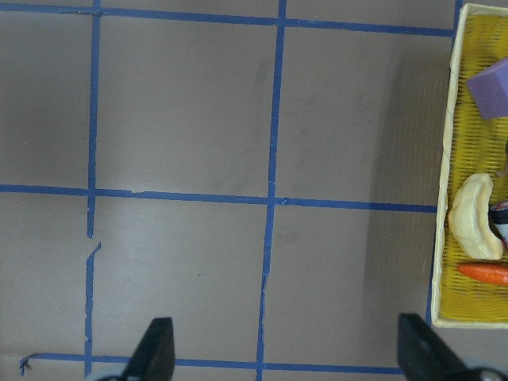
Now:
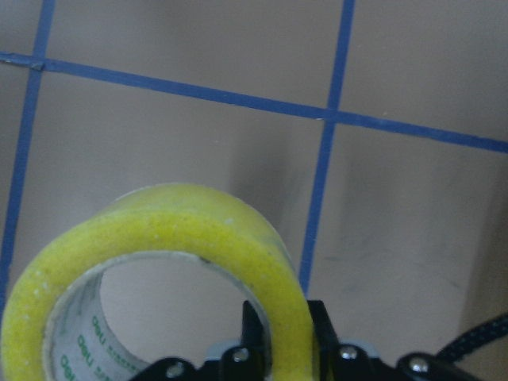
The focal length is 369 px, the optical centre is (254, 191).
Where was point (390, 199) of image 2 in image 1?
[323, 72]
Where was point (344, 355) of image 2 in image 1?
on the gripper
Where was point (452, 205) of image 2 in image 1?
[364, 72]
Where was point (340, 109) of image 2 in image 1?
[286, 16]
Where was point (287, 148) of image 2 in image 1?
[256, 47]
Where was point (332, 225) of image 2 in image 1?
[289, 92]
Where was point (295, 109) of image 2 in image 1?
[258, 21]
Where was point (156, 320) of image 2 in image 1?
[188, 161]
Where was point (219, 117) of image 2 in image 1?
[211, 32]
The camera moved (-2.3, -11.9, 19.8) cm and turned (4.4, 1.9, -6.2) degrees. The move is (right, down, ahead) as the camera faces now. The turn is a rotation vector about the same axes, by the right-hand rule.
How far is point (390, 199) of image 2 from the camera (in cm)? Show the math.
In image 1: (323, 72)
Lens distortion: small
With the camera's turn undone = (323, 72) rotated by (-4.4, -1.9, 6.2) degrees = (320, 110)
Disparity in y = 110 - 199 = -89 px
Pixels from centre = 110 - 191 = -81 px
Depth = (focal length * move down - pixels from centre * move ahead) / disparity = (369 * (-11.9) - (-81) * 19.8) / (-89) = (-4391.1 - (-1603.8)) / (-89) = -2787.3 / (-89) = 31.3 cm
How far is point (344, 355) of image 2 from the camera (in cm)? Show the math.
In image 1: it moves with the camera, so can't triangulate
Estimated depth ~ 11.2 cm
